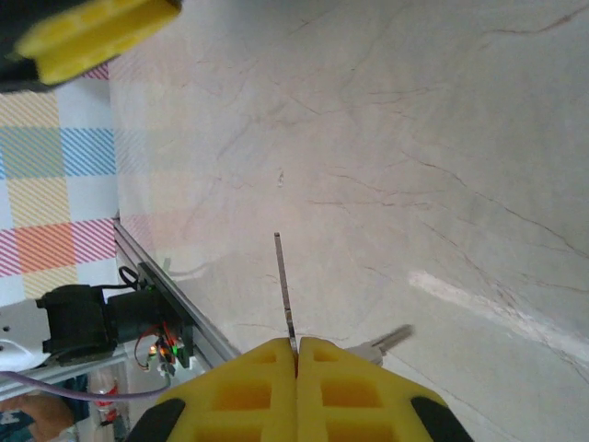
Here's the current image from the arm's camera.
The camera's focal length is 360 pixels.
I'd like the distance from the camera to point column 475, row 424.
(A) 14.7cm
(B) 10.0cm
(C) 6.8cm
A

How much more distant than point column 295, row 27 is point column 244, row 109?
(A) 11.6cm
(B) 5.7cm
B

What's the depth to point column 408, row 98?
(A) 9.3cm
(B) 5.6cm
(C) 15.3cm
C

I need to know if point column 417, row 389 is closer than 4.1cm to the camera.
(A) No
(B) Yes
A

What is the distance between the camera and point column 312, row 241?
(A) 12.1cm
(B) 21.9cm
B

What's the z-distance of point column 358, row 308 from the camera?
(A) 11.4cm
(B) 19.4cm
(C) 6.7cm
(D) 32.9cm
B

What is the distance between point column 475, row 424 and point column 417, row 389, measured point to point?
(A) 5.6cm
(B) 11.0cm
B

How far apart, point to point, are point column 358, row 308 and point column 295, row 27?
(A) 10.6cm
(B) 7.0cm
(C) 24.6cm
(D) 16.2cm
D

